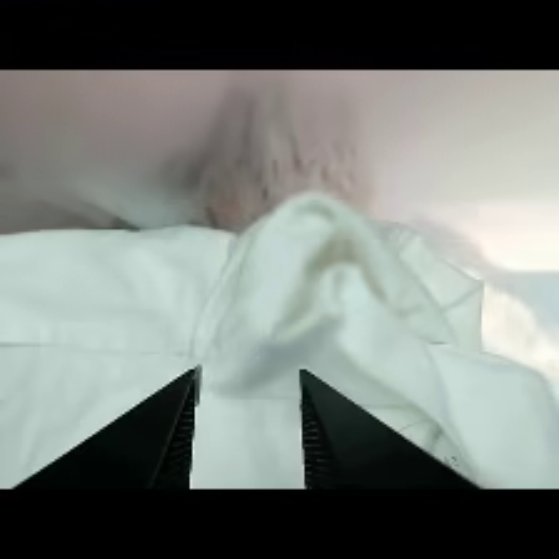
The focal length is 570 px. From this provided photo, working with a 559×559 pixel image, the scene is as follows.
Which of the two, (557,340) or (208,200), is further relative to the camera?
(208,200)

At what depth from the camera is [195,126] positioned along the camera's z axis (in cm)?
42.6

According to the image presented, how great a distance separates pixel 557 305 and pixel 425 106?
0.136m

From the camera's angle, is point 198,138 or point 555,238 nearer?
point 555,238

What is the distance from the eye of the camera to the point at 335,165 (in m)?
0.350

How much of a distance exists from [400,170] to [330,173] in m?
0.044

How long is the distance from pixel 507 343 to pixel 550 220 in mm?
63

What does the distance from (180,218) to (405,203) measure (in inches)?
6.51

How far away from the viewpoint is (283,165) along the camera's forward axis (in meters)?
0.373

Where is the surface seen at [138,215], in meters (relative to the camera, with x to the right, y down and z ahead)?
(-0.080, -0.072, 0.437)

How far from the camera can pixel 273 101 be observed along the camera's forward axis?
39.2 cm

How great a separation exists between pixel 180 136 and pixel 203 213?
0.241 feet

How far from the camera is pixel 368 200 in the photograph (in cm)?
33.1

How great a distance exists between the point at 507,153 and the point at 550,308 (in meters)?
0.085

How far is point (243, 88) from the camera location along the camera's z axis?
0.409 metres

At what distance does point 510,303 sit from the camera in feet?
0.899

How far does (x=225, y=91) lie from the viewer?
41.8 centimetres

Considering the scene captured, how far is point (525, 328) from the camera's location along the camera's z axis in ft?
0.878

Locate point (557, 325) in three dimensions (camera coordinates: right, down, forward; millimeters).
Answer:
(144, 7, 262)

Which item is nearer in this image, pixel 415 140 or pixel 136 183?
pixel 415 140

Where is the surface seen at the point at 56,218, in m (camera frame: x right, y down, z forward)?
(-0.160, -0.079, 0.490)
